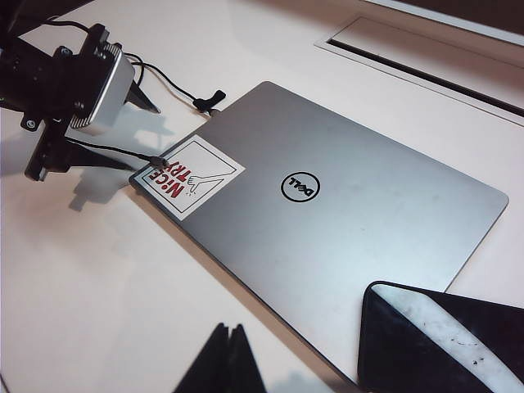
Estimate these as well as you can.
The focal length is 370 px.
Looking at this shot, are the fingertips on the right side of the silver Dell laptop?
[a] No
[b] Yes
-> a
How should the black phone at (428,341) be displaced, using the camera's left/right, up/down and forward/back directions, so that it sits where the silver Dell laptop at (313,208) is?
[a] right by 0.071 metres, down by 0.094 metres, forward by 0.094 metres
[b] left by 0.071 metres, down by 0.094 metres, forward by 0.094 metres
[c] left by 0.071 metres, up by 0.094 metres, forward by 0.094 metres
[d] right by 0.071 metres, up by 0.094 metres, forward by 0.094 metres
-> c
